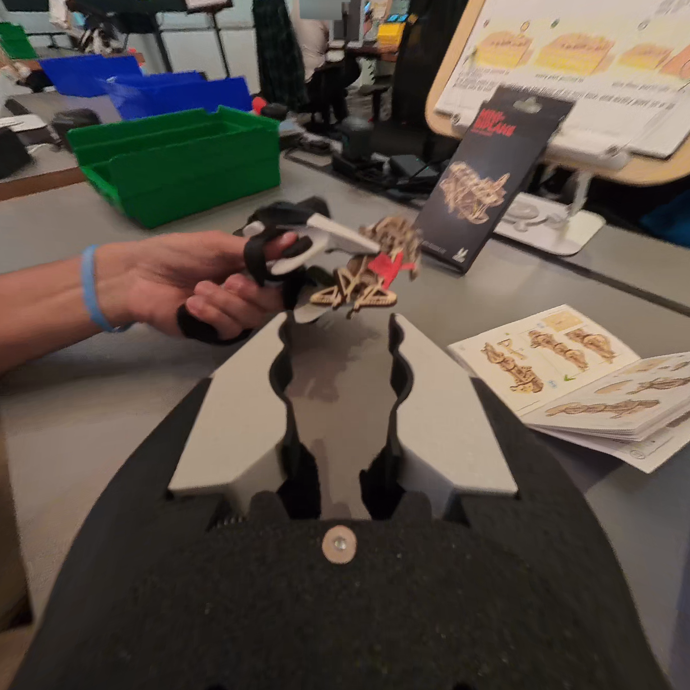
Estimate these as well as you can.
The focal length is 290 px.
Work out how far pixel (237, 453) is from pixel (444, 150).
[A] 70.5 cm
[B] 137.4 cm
B
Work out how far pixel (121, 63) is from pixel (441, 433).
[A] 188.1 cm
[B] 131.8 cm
A
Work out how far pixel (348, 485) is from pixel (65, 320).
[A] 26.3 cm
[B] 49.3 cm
A
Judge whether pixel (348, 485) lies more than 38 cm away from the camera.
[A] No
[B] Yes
A
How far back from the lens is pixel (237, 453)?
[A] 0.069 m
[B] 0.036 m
A
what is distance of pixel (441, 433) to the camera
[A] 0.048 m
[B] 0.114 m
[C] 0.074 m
C
